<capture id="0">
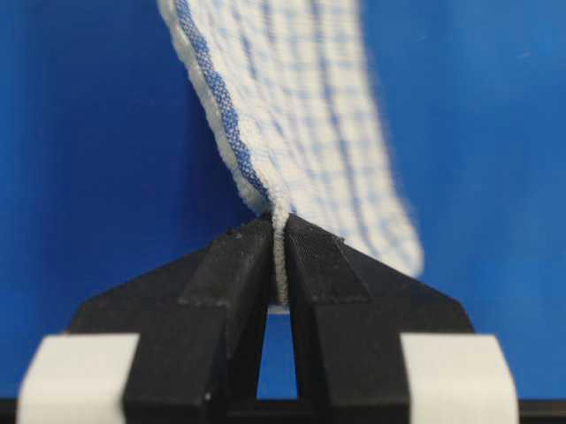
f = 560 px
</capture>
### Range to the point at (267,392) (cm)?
Relative to the camera, the point at (267,392) sits at a depth of 24.5 centimeters.

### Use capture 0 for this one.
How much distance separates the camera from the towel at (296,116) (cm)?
Looking through the camera, the towel at (296,116) is about 24.9 centimeters away.

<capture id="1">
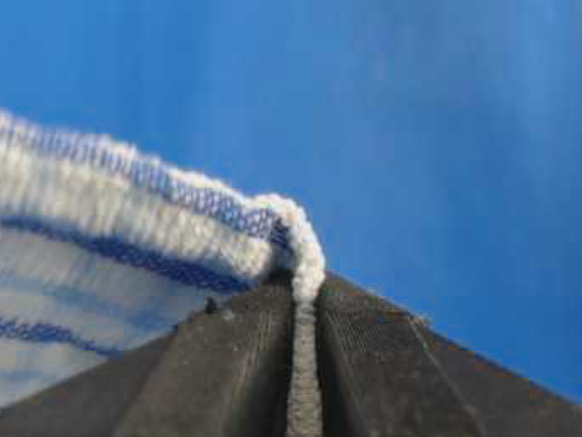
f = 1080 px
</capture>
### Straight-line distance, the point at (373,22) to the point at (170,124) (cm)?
Going straight from the point at (373,22) to the point at (170,124) covers 9.8 centimeters.

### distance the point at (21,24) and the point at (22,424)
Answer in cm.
From the point at (21,24) to the point at (22,424) it is 26.0 centimeters.

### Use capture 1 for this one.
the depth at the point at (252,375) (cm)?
The point at (252,375) appears at a camera distance of 11.3 centimeters.

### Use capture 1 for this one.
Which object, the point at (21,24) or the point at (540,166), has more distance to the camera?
Seen from the camera, of the point at (21,24) and the point at (540,166) the further one is the point at (540,166).

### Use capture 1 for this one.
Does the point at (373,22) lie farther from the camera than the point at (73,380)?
yes

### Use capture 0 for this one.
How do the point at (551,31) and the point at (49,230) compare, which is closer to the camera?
In the depth comparison of the point at (551,31) and the point at (49,230), the closer one is the point at (49,230).

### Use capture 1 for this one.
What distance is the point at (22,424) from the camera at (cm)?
The point at (22,424) lies at roughly 9.4 centimeters from the camera.

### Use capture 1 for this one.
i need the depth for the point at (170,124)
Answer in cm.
The point at (170,124) has a depth from the camera of 33.9 centimeters.

